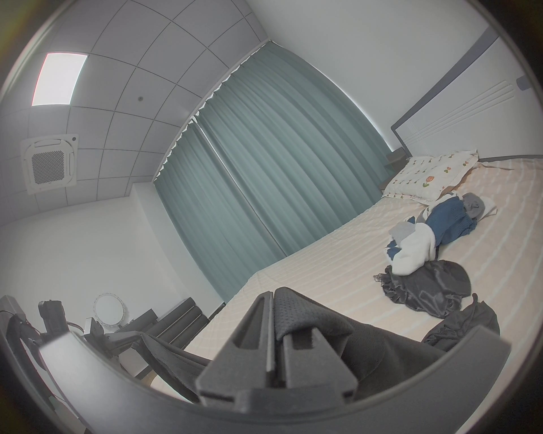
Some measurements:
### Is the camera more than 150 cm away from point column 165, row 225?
yes

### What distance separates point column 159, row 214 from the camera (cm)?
It's about 238 cm away.

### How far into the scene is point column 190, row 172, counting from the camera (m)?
Approximately 2.14 m.

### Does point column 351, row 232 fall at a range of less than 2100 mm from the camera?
yes

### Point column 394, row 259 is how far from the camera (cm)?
Estimated at 36 cm.

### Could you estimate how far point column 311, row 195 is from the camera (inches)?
Maybe 63 in.

